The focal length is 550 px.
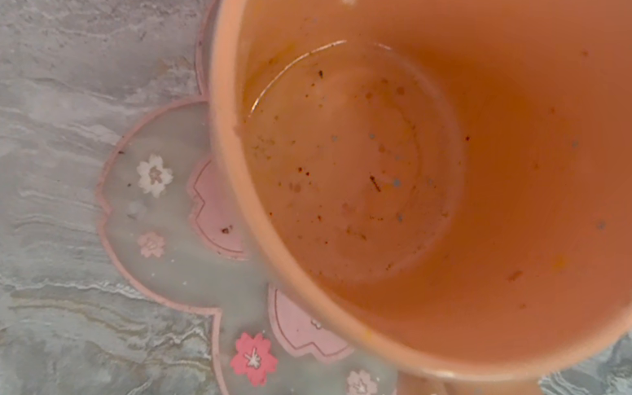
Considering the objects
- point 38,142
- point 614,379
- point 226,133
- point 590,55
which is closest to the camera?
point 226,133

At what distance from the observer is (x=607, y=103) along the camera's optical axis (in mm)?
120

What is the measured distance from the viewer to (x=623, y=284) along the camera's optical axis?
10.2 cm

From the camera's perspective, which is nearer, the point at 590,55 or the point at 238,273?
the point at 590,55

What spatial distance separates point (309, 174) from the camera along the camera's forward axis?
0.178 metres

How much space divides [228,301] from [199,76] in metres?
0.070

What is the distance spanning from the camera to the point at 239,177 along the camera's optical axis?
0.283 ft

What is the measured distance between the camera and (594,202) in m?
0.120

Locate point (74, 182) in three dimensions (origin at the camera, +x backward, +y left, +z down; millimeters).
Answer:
(-172, 78, -5)

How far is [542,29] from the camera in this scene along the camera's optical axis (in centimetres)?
12.9

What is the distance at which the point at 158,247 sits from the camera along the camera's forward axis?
17.4 cm

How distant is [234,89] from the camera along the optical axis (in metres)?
0.087

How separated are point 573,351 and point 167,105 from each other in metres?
0.133

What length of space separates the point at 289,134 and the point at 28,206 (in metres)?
0.085

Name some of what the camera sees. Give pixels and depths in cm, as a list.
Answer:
- flower coaster (170, 203): 17.6 cm
- peach cup (459, 93): 17.6 cm

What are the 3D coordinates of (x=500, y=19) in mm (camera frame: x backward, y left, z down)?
(-138, -45, -41)

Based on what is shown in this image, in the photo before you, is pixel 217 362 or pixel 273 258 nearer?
pixel 273 258
